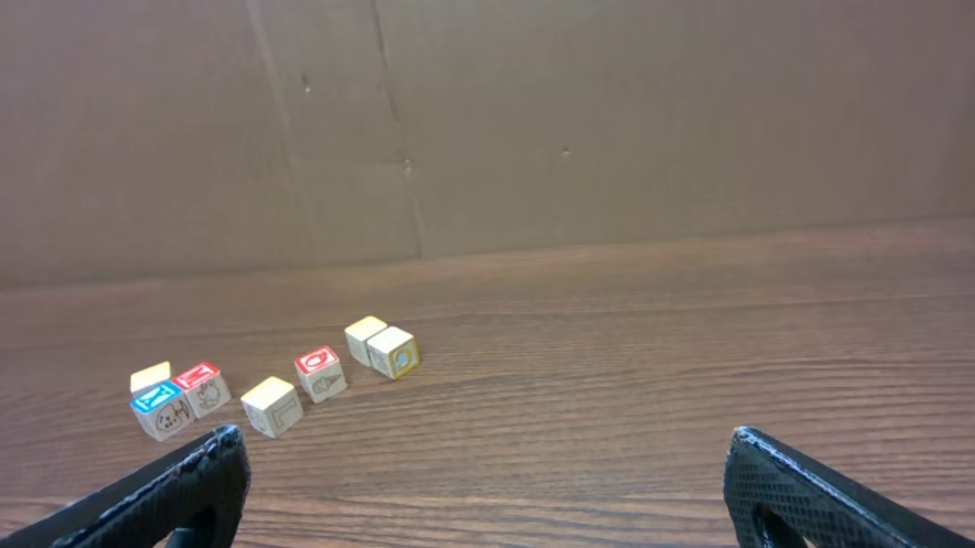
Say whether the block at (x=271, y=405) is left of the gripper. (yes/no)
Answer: Yes.
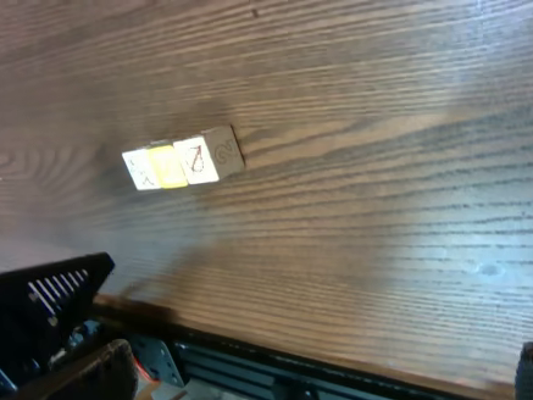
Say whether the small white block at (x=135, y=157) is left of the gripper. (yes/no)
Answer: Yes.
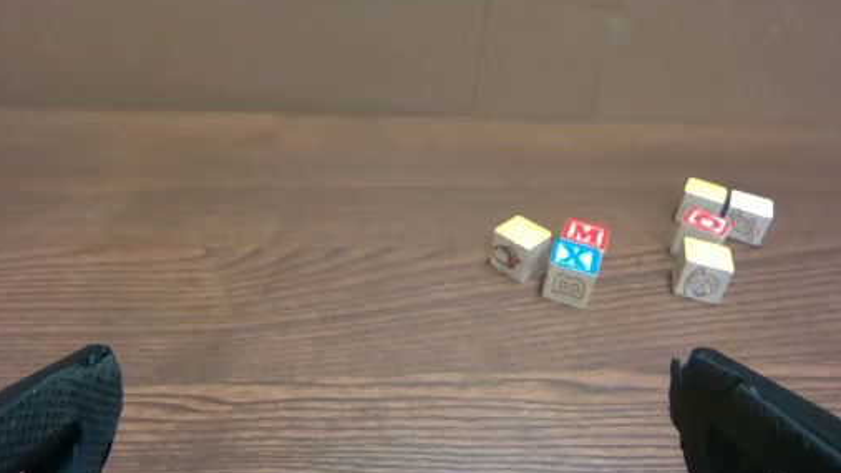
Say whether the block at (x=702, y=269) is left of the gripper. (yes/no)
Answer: No.
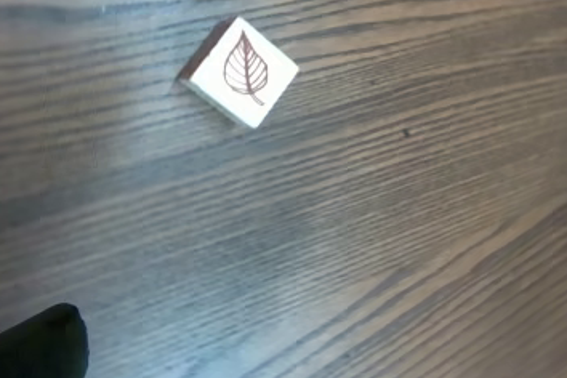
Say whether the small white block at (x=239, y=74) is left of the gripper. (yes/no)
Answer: Yes.
